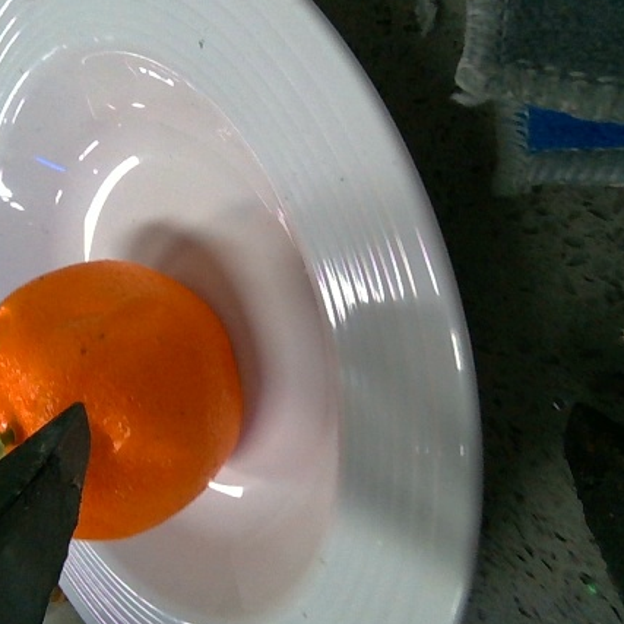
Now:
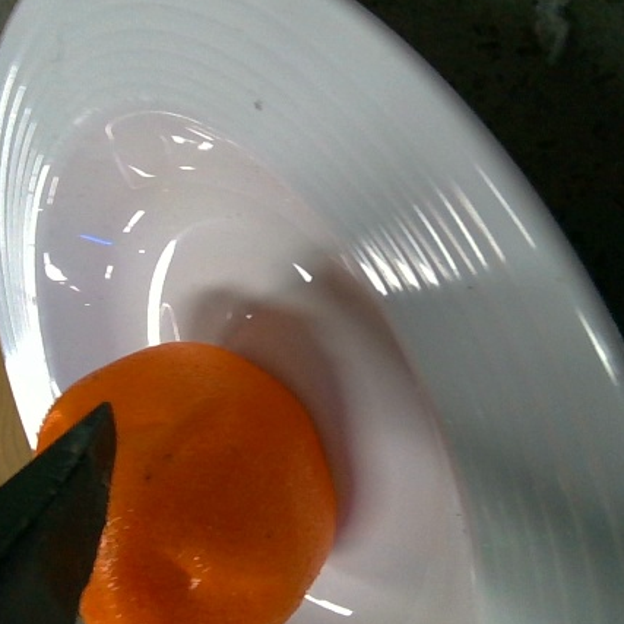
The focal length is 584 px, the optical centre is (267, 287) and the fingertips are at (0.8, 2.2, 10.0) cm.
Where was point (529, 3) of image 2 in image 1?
out of view
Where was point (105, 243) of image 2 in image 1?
[59, 169]
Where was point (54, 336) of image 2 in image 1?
[0, 253]
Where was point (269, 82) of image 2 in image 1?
[211, 24]
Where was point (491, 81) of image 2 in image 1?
[384, 50]
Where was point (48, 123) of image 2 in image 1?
[16, 57]
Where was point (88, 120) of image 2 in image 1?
[54, 56]
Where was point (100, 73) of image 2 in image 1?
[70, 14]
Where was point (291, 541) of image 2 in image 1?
[201, 421]
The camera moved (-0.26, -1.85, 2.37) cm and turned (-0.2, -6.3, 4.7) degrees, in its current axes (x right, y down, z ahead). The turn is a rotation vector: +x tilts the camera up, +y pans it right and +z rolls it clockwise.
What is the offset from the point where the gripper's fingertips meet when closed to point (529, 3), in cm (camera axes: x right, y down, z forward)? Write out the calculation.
Same point in image 1: out of view, so can't triangulate
Estimated depth ~ 8.1 cm
Right of the camera = (x - centre x) * depth / focal length = (529 - 267) * 8.1 / 584 = 3.6 cm
Down from the camera = (y - centre y) * depth / focal length = (3 - 287) * 8.1 / 584 = -3.9 cm
From the fingertips = (right, down, depth) - fingertips = (3.6, -3.9, 8.1) - (0.8, 2.2, 10.0) = (2.8, -6.1, -1.9) cm
Would closing now pinch that exact spot? no
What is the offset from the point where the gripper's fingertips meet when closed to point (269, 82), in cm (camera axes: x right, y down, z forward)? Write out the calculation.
Same point in image 1: (211, 24)
Lens distortion: small
Corrected for the turn = (211, 24) rotated by (0.2, 6.3, -4.7) degrees = (254, 26)
Disparity in y = 26 - 82 = -56 px
Pixels from centre = 26 - 287 = -261 px
Depth = (focal length * move down - pixels from centre * move ahead) / disparity = (584 * (-1.85) - (-261) * 2.37) / (-56) = (-1080.4 - (-618.57)) / (-56) = -461.83 / (-56) = 8.2 cm
Right of the camera = (x - centre x) * depth / focal length = (269 - 267) * 8.2 / 584 = 0.0 cm
Down from the camera = (y - centre y) * depth / focal length = (82 - 287) * 8.2 / 584 = -2.9 cm
From the fingertips = (right, down, depth) - fingertips = (0.0, -2.9, 8.2) - (0.8, 2.2, 10.0) = (-0.8, -5.1, -1.8) cm
Would closing now pinch that exact spot? no
